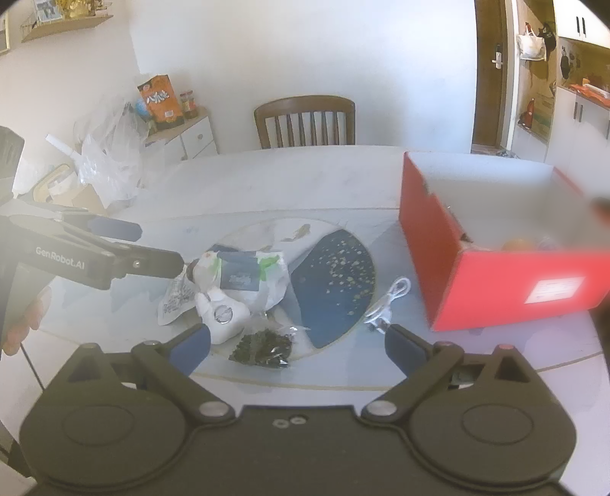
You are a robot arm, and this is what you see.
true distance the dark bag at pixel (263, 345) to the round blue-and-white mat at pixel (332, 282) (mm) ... 116
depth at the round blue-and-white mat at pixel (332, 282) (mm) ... 334
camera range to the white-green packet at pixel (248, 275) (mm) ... 307
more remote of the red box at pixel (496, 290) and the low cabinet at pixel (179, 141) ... low cabinet
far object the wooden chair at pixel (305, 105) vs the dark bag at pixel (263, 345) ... wooden chair
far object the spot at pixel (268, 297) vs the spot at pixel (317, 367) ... spot at pixel (268, 297)
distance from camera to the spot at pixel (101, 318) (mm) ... 328
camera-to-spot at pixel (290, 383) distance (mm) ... 245
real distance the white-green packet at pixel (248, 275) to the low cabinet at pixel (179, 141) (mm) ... 959
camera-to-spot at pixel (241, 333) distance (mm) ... 287
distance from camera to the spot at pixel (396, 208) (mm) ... 435
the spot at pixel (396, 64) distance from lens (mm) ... 958
